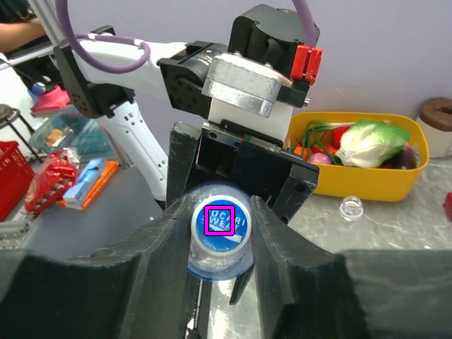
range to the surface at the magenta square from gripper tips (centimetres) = 1.7
